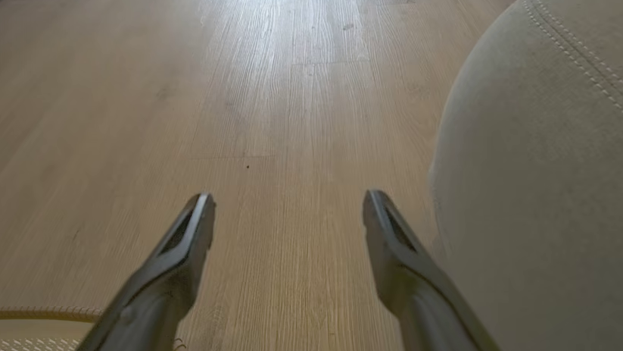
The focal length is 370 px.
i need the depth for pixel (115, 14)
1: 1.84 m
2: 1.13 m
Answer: 2
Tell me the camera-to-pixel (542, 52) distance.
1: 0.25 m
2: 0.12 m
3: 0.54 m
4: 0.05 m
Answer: 1
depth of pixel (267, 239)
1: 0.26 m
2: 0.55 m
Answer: 2
